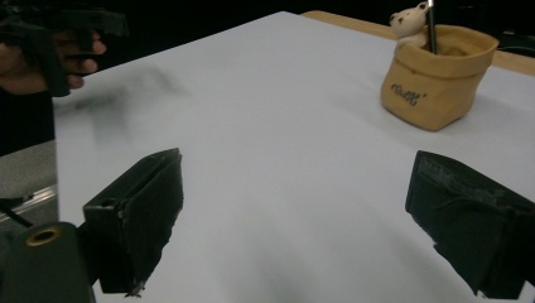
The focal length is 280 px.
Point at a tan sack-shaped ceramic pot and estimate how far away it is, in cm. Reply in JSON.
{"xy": [432, 81], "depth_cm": 23.9}
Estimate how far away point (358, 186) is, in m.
0.23
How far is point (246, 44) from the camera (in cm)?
51.3
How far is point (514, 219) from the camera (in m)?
0.06
